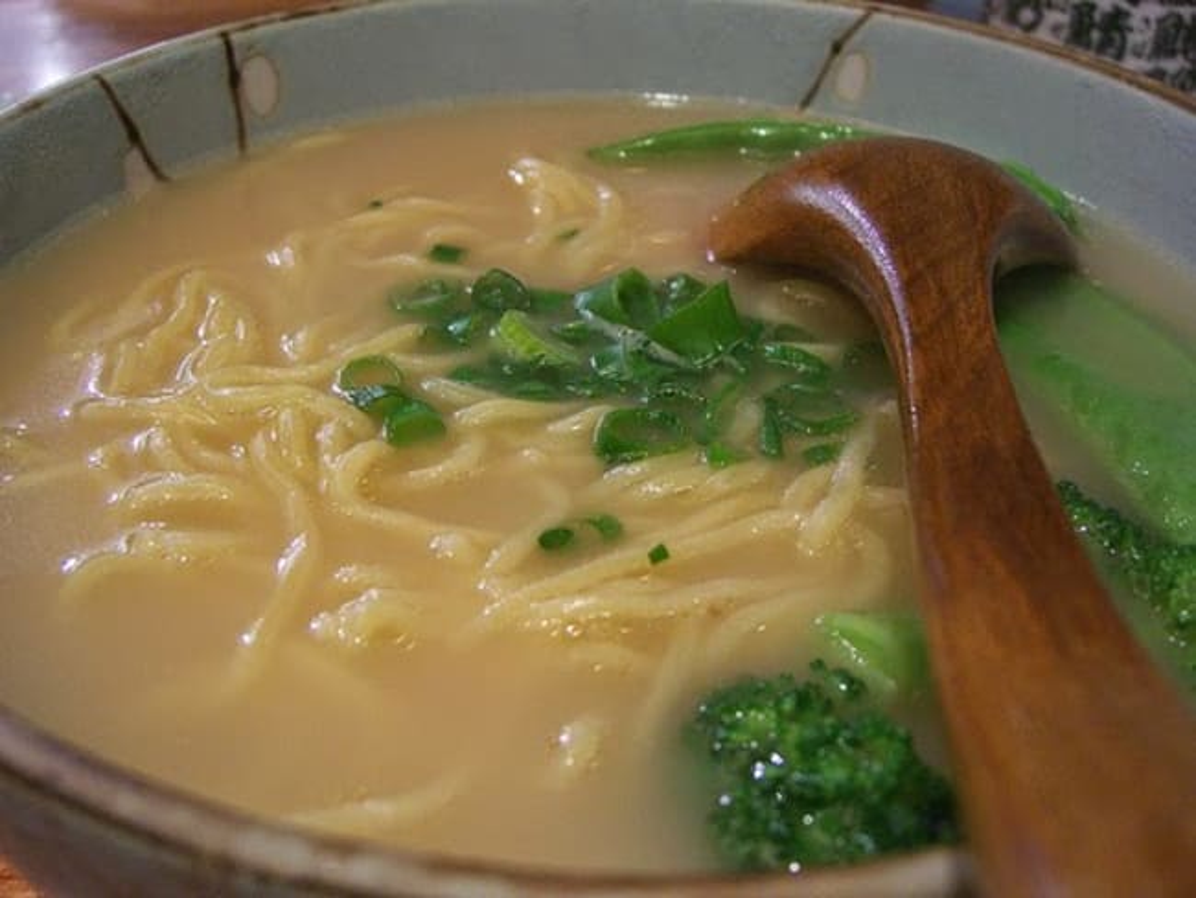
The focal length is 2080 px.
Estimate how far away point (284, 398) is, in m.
0.346
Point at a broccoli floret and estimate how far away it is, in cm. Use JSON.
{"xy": [816, 775], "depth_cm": 27.1}
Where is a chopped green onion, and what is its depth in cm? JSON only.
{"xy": [810, 411], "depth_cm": 35.0}
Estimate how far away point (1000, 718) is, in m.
0.254
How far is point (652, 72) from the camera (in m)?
0.455
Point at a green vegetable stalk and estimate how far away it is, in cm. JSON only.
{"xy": [782, 148], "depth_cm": 43.5}
